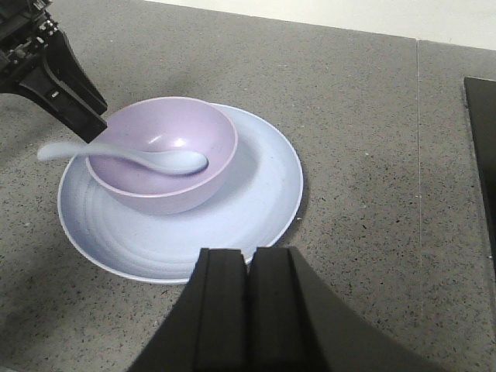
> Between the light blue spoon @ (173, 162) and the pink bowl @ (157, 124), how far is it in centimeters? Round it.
4 cm
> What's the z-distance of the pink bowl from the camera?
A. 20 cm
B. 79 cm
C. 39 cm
C
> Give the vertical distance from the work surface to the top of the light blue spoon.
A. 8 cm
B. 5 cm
A
